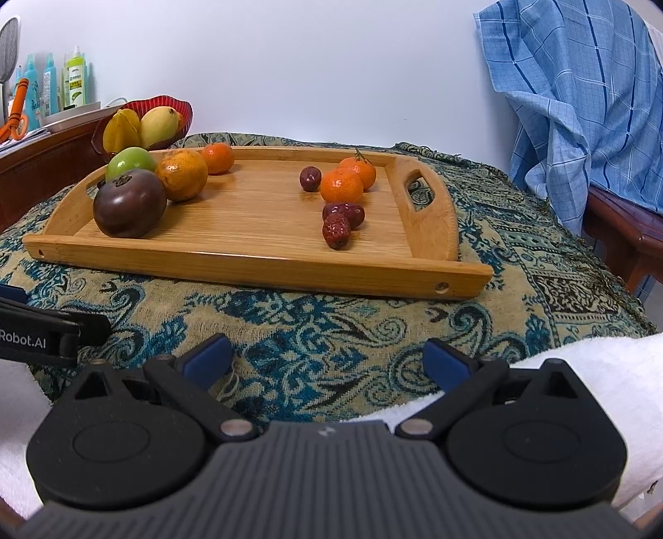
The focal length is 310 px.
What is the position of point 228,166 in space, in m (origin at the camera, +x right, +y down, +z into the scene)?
(-0.116, -0.113, 0.331)

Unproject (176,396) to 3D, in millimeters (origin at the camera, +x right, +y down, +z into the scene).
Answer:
(-38, 32, 65)

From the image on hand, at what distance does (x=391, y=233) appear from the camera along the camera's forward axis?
0.767 feet

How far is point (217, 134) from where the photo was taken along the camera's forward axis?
1.548 ft

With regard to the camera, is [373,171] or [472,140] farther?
[472,140]

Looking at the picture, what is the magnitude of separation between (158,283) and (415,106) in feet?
2.193

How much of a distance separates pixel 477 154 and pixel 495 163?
0.194ft

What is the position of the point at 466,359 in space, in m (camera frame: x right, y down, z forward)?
(0.047, 0.032, 0.094)

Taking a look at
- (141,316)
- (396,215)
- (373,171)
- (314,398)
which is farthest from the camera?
(373,171)

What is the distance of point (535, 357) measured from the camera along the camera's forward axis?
0.444ft

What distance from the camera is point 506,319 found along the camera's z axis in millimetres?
173

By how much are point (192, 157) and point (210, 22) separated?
1.935 feet

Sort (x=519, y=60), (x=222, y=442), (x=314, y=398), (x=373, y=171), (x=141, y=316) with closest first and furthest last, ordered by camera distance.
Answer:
(x=222, y=442) → (x=314, y=398) → (x=141, y=316) → (x=373, y=171) → (x=519, y=60)

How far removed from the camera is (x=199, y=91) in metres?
0.633

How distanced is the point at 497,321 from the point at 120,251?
0.819 feet

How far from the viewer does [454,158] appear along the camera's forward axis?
0.525 m

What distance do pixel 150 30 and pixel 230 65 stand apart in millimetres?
280

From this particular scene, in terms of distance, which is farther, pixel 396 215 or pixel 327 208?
pixel 396 215

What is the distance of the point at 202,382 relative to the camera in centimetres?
9.8

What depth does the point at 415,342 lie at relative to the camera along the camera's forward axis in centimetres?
16.0

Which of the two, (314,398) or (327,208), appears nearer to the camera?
(314,398)

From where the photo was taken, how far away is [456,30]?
516 millimetres

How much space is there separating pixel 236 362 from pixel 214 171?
0.252 meters
